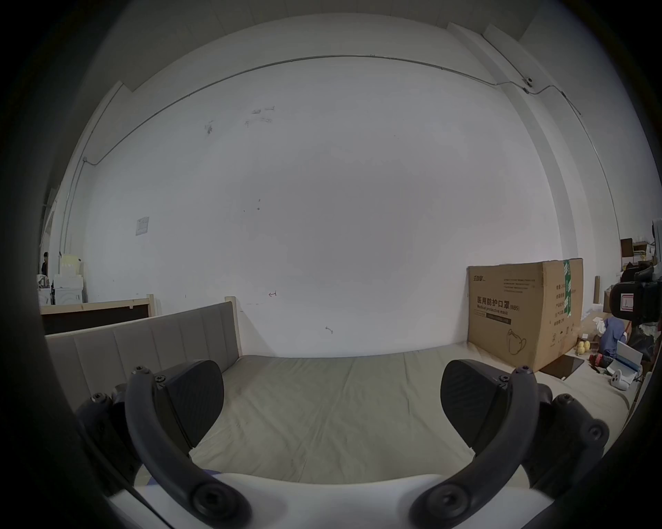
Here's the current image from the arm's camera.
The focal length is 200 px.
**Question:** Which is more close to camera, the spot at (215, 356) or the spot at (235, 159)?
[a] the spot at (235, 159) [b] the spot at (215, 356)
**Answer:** [b]

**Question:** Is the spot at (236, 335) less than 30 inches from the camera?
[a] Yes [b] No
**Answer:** [b]

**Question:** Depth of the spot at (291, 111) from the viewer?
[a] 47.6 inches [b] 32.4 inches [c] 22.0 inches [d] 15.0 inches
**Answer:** [a]

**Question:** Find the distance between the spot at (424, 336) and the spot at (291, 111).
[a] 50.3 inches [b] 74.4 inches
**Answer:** [b]

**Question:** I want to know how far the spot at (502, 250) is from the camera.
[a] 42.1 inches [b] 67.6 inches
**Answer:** [a]

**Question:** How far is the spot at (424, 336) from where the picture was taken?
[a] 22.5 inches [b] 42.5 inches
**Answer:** [b]

